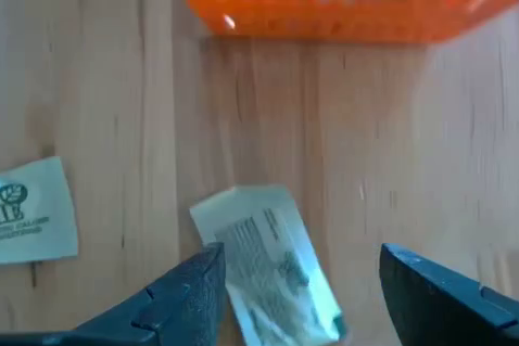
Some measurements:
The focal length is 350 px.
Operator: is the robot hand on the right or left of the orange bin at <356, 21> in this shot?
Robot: Left
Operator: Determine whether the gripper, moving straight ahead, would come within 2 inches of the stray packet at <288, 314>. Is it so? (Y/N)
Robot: Y
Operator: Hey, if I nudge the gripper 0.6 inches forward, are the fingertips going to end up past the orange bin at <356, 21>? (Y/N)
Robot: N
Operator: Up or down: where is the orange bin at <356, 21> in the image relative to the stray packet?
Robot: Up
